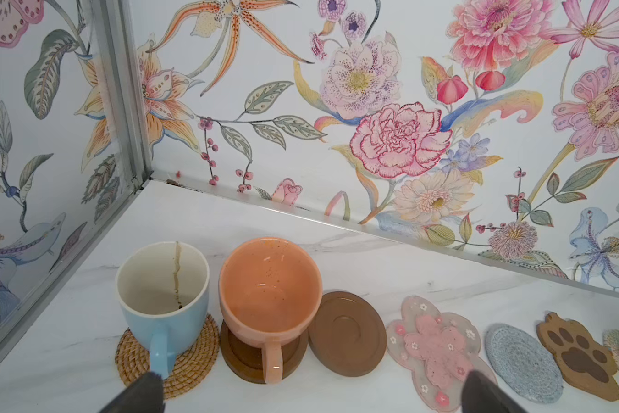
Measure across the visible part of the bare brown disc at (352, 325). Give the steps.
True size ≈ 10.7 cm
Opposite edges: (333, 371), (364, 300)
Size in pixels = √((364 − 333)² + (371 − 300)²) = 77 px
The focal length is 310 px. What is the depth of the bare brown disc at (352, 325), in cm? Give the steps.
Depth = focal length × true size / size in pixels = 310 × 10.7 / 77 = 43.1 cm
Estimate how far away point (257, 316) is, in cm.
39.1
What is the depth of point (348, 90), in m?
0.475
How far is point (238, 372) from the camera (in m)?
0.348
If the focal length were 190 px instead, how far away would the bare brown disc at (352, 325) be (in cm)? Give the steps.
Depth = focal length × true size / size in pixels = 190 × 10.7 / 77 = 26.4 cm
